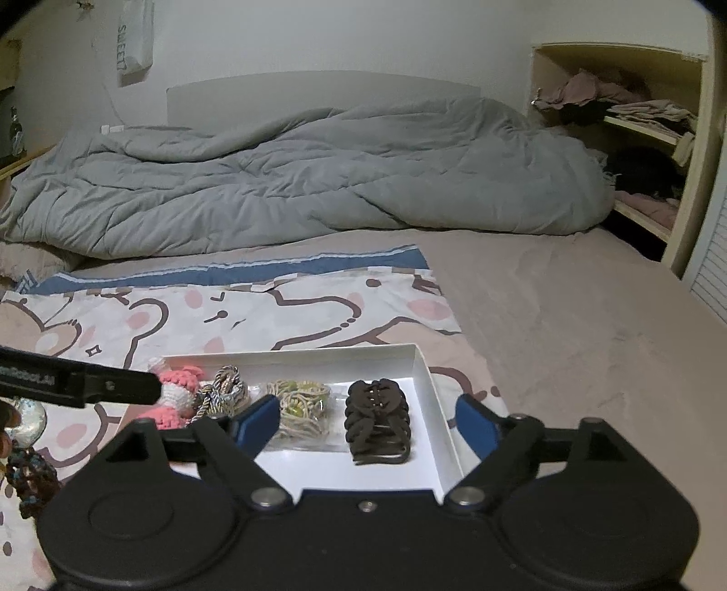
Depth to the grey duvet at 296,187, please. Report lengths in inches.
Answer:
Close to 28.2 in.
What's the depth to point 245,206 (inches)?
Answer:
Point 245,206 sits about 27.3 in away.
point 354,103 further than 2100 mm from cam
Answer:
nope
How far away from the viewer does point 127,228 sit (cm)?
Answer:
It's 62.4 cm away.
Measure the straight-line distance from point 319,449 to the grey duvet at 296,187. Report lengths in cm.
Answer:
59.8 cm
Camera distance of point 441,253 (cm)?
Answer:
Looks like 67.2 cm.
